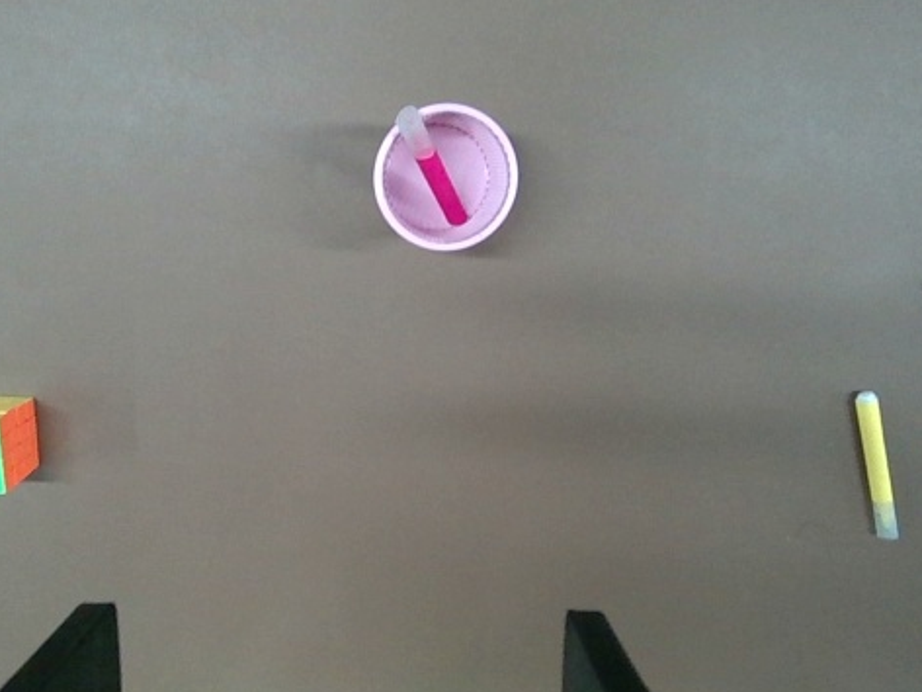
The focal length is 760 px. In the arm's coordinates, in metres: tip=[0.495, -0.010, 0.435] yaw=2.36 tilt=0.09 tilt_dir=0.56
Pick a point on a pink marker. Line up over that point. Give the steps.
Pink marker: pixel (411, 124)
Where the gripper would land: (387, 348)
Offset right in the image ≈ 0.020 m
Offset up in the image ≈ 0.153 m
Image right, in the arm's axes = (cos(yaw), sin(yaw)) = (cos(2.36), sin(2.36)) = (-0.710, 0.704)
Image up, in the arm's axes = (-sin(yaw), cos(yaw)) = (-0.704, -0.710)
Move = offset right × image right + offset up × image up = 0.020 × (-0.710, 0.704) + 0.153 × (-0.704, -0.710) = (-0.122, -0.095) m
New position = tip + move = (0.495, -0.010) + (-0.122, -0.095) = (0.373, -0.105) m
Distance to move = √((-0.122)² + (-0.095)²) = 0.155 m
Already lined up (within 0.02 m)? 0.155 ≥ 0.02, so no
